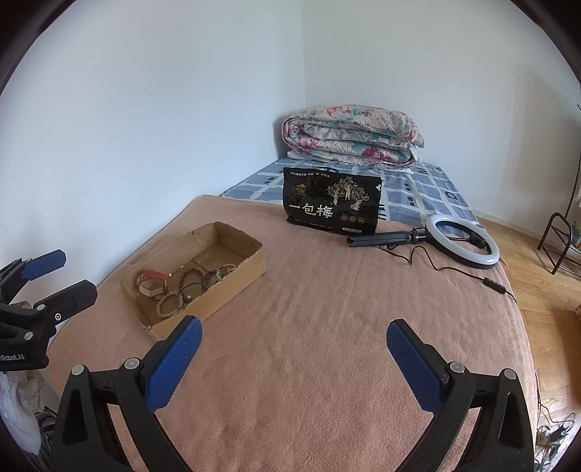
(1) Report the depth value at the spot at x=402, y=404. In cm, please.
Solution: roughly 22.0 cm
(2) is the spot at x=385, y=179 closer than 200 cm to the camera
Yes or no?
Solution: yes
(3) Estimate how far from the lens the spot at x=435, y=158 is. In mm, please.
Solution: roughly 1251 mm
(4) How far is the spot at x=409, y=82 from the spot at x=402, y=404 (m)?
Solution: roughly 1.679 m
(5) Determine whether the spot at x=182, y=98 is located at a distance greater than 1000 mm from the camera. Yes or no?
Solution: no
